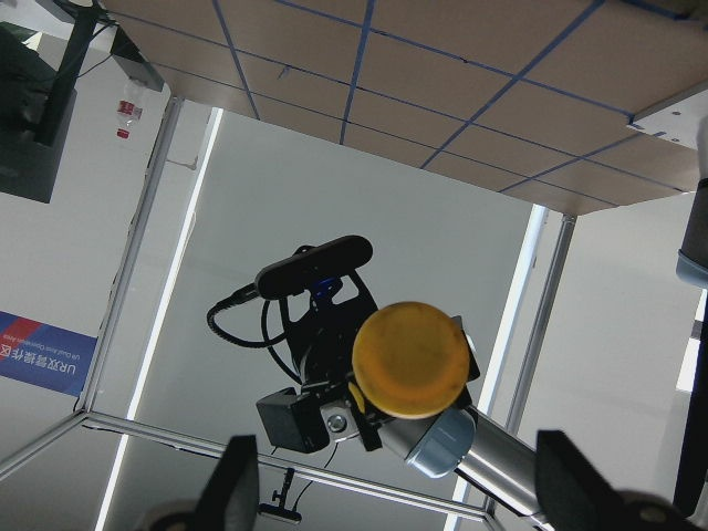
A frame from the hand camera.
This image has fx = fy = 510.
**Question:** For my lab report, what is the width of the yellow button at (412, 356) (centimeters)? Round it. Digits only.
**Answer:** 4

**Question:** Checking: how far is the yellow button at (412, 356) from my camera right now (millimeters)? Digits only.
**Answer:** 168

